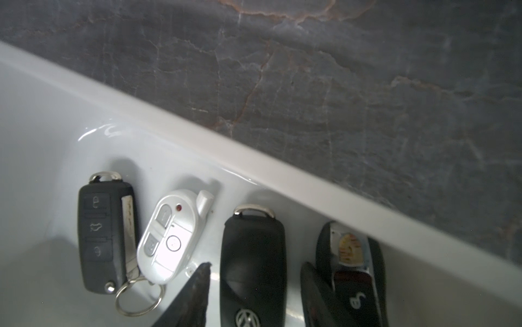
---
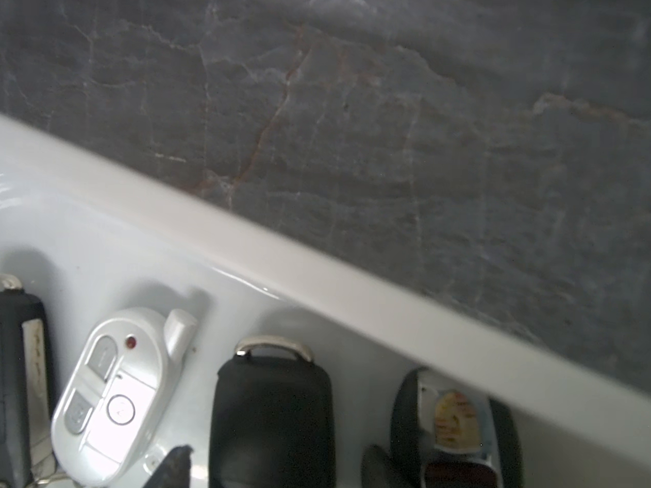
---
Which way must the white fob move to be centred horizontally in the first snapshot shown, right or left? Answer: right
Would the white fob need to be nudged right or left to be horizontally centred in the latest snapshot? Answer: right
